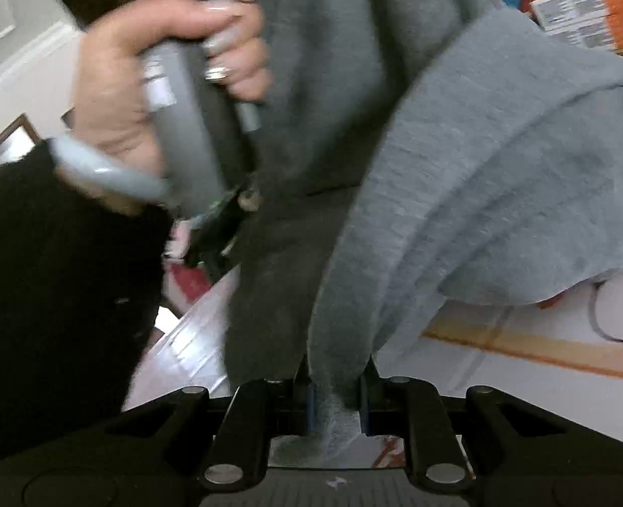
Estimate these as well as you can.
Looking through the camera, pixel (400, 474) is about 5 cm away.
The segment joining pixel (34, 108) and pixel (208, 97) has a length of 296 cm.
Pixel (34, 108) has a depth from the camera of 207 cm.
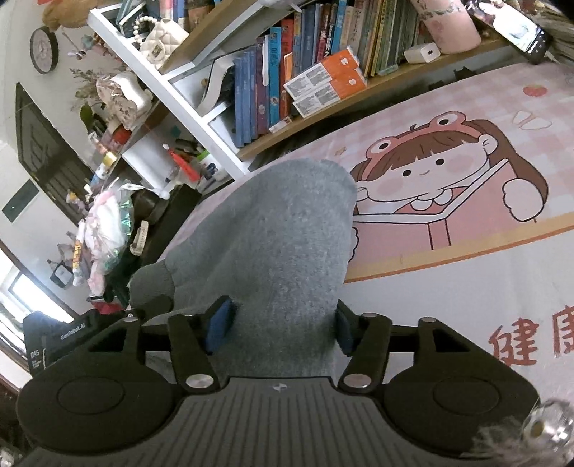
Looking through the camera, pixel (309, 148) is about 46 cm away.
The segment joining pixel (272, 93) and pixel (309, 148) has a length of 18 cm.
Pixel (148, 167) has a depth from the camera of 87 cm.
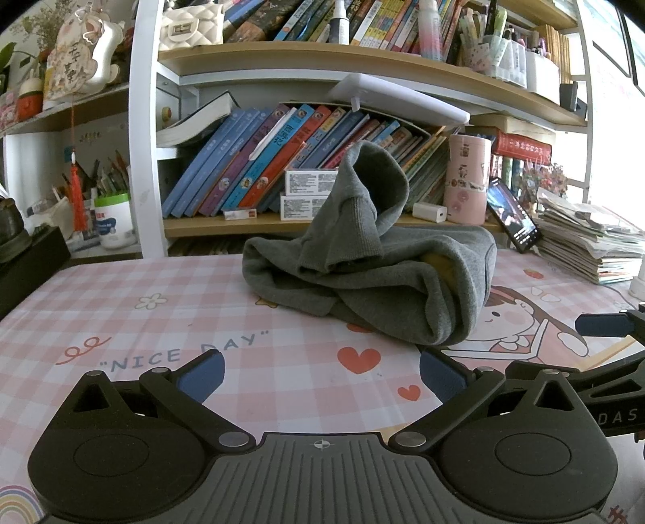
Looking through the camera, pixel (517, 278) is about 38 cm away.
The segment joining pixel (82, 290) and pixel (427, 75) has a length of 66 cm.
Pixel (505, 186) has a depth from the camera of 53 cm.
